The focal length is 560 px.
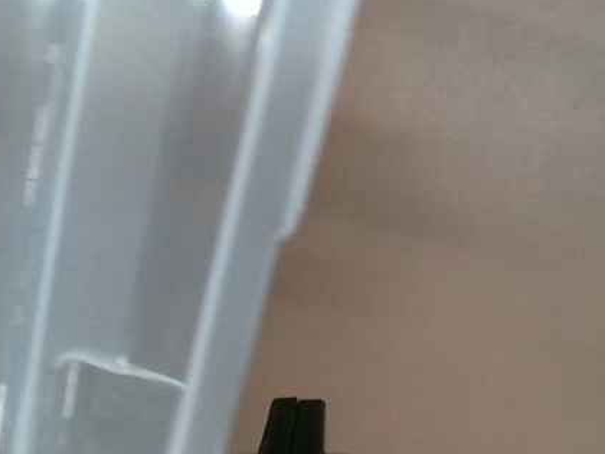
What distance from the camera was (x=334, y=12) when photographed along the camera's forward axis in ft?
0.921

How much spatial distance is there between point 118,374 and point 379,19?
0.260 m

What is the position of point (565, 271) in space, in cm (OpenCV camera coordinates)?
(14.4, 2.5, 29.8)

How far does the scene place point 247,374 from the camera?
343 mm

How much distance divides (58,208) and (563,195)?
0.287 m

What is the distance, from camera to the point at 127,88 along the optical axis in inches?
12.37

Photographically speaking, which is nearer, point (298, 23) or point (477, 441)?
point (298, 23)

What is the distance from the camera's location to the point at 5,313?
35.6cm

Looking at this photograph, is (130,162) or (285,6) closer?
(285,6)

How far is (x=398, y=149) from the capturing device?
299mm

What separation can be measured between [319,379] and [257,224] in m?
0.103

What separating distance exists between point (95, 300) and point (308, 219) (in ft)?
0.462

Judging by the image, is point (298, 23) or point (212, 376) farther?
point (212, 376)

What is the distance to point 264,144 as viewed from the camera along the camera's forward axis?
302 mm

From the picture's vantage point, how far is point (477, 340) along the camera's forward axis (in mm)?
314

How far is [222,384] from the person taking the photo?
0.328 meters

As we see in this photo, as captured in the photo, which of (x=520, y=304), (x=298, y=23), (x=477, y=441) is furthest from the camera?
(x=477, y=441)

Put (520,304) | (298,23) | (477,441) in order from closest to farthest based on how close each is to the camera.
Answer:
(298,23) < (520,304) < (477,441)

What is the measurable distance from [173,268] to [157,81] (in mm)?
107

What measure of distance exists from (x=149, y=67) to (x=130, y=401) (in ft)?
0.667

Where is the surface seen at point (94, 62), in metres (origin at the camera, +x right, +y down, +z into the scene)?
(-0.115, -0.091, 0.314)

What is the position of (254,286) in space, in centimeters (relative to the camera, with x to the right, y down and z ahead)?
(-2.8, 3.4, 32.7)

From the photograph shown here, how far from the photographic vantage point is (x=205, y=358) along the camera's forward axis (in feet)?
1.084
